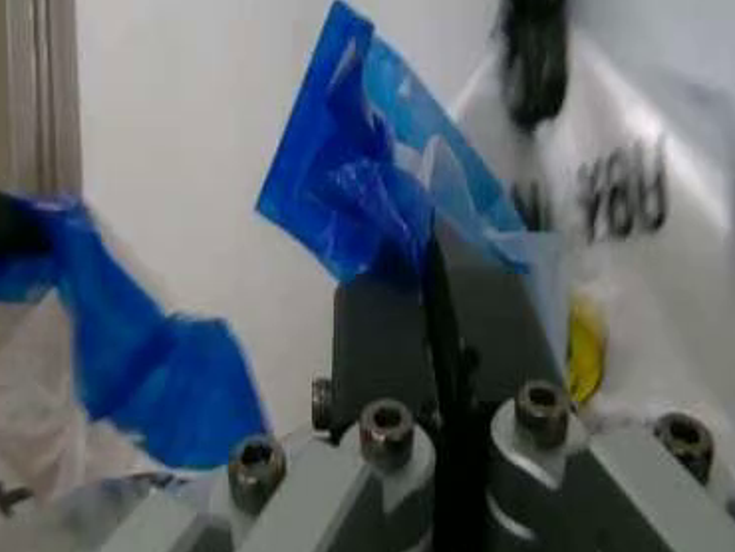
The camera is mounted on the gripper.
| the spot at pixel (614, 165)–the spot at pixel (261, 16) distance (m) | 0.460 |
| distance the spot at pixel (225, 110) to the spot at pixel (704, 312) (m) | 0.586 |
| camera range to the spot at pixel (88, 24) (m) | 1.004 |
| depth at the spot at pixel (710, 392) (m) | 0.420 |
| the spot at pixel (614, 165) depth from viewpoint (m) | 0.475 |
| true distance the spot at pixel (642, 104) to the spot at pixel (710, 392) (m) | 0.152 |
